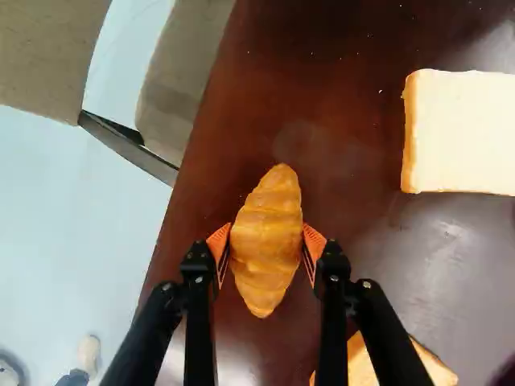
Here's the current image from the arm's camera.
(1) Estimate the physical length of the croissant seen at (267, 228) from the picture. Roughly is fine.
Solution: Approximately 5 inches.
(2) Estimate the camera's range to the croissant seen at (267, 228). Roughly is fine.
Solution: Approximately 6 inches.
(3) Please report the distance between the lens and the white bread slice seen at (460, 112). Roughly is fine.
Solution: Approximately 7 inches.
(4) What gripper opening do I need for the croissant seen at (267, 228)? Roughly is fine.
Solution: Approximately 2 inches.
(5) Kindly provide the distance between the croissant seen at (267, 228) and the white bread slice seen at (460, 112). Roughly is fine.
Solution: Approximately 8 inches.
